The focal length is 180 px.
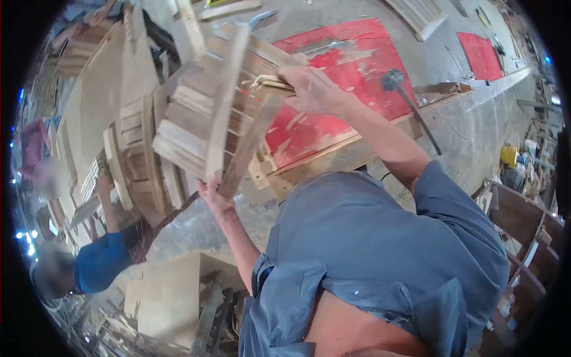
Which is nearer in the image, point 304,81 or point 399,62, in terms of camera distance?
point 304,81

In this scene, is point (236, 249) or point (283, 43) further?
point (283, 43)

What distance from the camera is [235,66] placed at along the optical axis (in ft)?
1.27

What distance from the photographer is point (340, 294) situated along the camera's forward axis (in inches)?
6.43

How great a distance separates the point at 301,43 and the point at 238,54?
26.5 cm

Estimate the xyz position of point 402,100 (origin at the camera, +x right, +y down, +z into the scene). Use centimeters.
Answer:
(42.8, -28.1, 56.8)

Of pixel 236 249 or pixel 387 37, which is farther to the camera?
pixel 387 37

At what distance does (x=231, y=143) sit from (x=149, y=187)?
411mm

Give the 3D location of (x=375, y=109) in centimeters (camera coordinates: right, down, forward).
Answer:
(31.1, -23.7, 59.2)

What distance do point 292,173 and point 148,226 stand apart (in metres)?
0.95

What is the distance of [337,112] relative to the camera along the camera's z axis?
0.30m

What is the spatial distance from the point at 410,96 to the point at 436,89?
217 mm

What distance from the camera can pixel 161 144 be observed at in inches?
15.45

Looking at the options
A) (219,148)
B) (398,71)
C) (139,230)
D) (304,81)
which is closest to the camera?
(304,81)

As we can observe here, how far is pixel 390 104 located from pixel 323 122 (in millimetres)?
281

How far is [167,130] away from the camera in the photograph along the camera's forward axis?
383mm

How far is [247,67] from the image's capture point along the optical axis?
0.40 metres

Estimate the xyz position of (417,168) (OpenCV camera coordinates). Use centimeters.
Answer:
(23.5, -1.0, 27.9)

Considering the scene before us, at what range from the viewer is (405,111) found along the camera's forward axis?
0.58m

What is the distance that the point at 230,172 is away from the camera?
45.1 cm

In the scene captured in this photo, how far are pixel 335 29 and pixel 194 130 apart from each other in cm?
60.2

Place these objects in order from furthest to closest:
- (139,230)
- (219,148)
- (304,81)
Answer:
1. (139,230)
2. (219,148)
3. (304,81)

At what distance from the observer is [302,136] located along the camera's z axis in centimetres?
61.2
